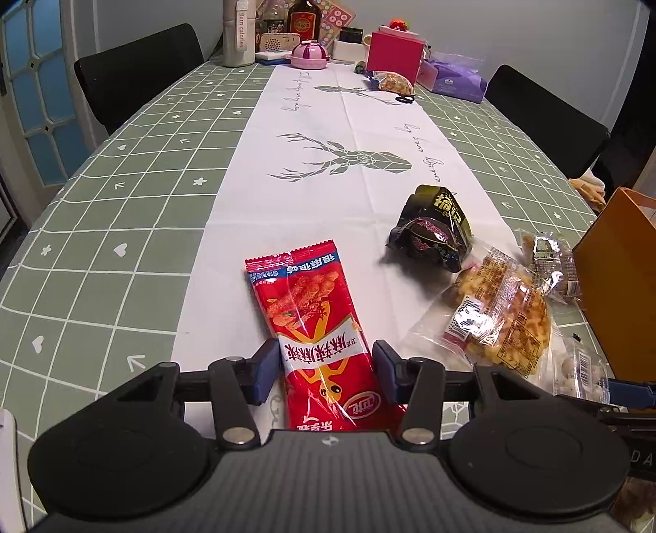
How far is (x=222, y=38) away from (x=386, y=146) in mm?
703

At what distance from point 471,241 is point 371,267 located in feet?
0.34

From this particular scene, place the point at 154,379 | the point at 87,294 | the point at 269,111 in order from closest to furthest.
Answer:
the point at 154,379 → the point at 87,294 → the point at 269,111

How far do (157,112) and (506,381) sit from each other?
1.841ft

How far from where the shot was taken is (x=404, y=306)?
0.21 m

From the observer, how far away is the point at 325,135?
36.6 centimetres

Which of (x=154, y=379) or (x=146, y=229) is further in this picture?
(x=146, y=229)

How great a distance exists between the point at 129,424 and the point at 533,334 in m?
0.22

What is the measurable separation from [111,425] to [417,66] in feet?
2.51

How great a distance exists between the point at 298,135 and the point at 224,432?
0.37 meters

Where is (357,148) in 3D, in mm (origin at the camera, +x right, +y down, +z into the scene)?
(35, -153, 351)

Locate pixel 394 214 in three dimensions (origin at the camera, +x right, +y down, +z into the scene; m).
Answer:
(0.060, -0.055, 0.274)

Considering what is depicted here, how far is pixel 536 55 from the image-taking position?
0.70 meters

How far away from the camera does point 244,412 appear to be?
6.9 cm

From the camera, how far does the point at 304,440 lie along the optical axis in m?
0.06

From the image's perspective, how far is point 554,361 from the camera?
18.3 cm

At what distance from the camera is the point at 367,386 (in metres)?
0.14

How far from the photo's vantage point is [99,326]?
0.552ft

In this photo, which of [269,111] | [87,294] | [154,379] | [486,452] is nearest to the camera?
[486,452]

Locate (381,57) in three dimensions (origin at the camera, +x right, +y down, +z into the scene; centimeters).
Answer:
(11.9, -49.2, 55.9)

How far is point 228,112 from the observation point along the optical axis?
0.40m
